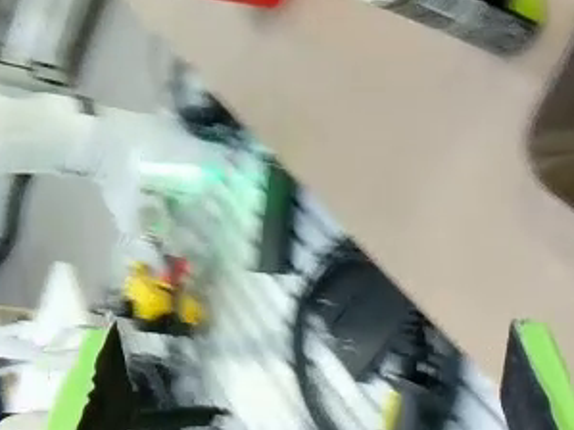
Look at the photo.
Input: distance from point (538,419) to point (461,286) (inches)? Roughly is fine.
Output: That's roughly 12 inches.
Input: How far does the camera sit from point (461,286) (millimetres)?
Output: Somewhere near 417 millimetres.
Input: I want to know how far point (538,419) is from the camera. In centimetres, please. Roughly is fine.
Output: Estimated at 11 centimetres.
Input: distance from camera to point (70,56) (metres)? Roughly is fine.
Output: The depth is 3.60 metres.
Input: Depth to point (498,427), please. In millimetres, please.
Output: About 549 millimetres from the camera.
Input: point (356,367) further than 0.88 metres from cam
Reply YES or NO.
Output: NO
